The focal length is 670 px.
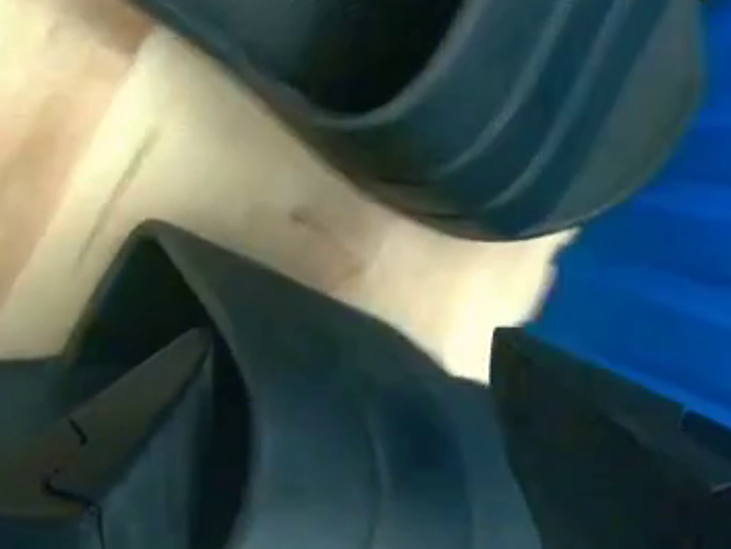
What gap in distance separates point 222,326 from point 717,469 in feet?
0.217

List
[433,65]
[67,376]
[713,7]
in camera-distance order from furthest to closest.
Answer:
[713,7] → [67,376] → [433,65]

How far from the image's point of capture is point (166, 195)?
0.500ft

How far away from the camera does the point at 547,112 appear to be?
0.462ft

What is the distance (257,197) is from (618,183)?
10.8cm

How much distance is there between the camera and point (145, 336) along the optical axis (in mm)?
151

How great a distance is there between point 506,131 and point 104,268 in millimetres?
92

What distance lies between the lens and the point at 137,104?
0.142 meters

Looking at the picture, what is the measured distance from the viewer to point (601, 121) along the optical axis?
0.541 ft

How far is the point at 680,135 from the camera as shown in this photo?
0.218 meters

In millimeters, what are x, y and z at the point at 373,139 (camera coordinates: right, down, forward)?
(1, -24, 118)

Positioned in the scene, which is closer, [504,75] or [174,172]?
[504,75]

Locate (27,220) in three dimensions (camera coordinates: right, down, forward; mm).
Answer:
(-71, -11, 135)

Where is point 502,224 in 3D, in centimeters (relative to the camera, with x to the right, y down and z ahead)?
(3.2, -1.2, 16.6)

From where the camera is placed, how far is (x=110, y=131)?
0.140 m

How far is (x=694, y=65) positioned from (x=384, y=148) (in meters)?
0.135

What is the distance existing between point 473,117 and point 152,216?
0.248ft

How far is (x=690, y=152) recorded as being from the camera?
0.236 meters

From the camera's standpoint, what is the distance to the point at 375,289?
200 mm

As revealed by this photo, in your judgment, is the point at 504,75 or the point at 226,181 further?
the point at 226,181

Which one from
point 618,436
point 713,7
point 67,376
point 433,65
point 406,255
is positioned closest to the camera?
point 618,436

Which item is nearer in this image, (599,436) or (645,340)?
(599,436)

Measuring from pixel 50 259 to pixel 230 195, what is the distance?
0.044 m
